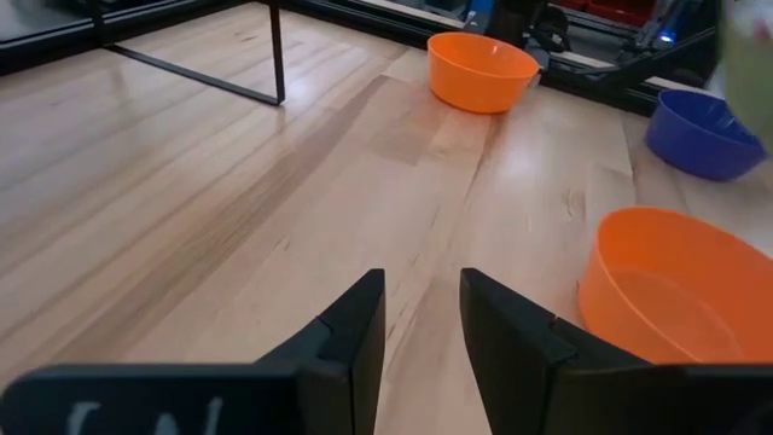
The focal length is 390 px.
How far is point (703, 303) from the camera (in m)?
0.241
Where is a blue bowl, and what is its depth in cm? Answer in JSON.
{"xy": [698, 138], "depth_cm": 36.4}
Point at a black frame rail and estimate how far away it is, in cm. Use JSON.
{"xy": [173, 68], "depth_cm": 38.1}
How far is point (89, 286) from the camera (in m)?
0.198
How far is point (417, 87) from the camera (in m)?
0.435
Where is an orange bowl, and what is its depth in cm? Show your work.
Position in the image: (478, 77)
Endpoints: (429, 60), (525, 87)
Span in the image = √((525 - 429)² + (87 - 60)²) = 100 px
Actual span ≈ 10.2 cm
Depth = focal length × actual span / span in the image = 390 × 10.2 / 100 = 39.8 cm
